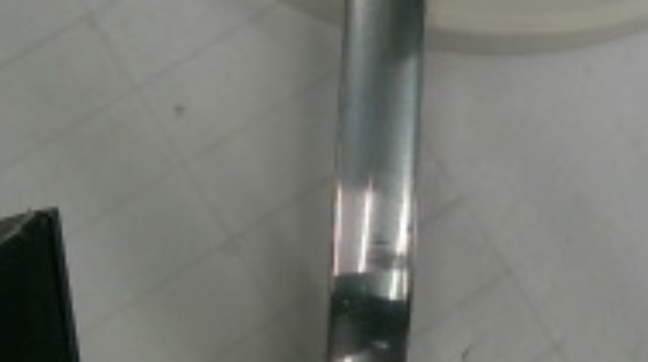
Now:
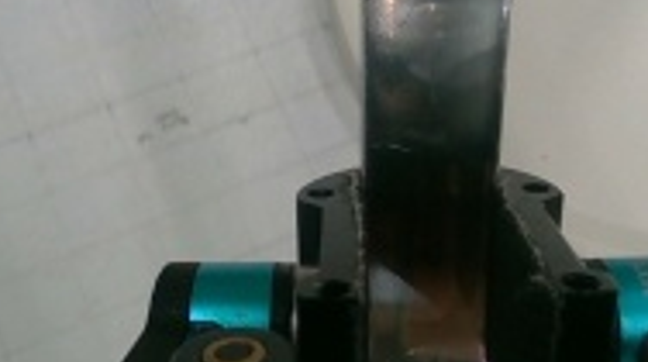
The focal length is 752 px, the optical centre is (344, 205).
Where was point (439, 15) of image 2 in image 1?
moved
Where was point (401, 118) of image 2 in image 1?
moved
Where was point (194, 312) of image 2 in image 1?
on the gripper
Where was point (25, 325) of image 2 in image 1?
out of view
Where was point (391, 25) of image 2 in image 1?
moved
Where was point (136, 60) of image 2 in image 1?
out of view
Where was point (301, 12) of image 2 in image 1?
out of view
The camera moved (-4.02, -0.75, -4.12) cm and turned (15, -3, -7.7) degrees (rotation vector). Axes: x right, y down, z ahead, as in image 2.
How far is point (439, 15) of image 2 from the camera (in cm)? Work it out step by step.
In image 1: it moved, so can't triangulate
Estimated depth ~ 7.8 cm
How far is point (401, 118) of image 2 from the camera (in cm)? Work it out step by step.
In image 1: it moved, so can't triangulate
Estimated depth ~ 8.2 cm
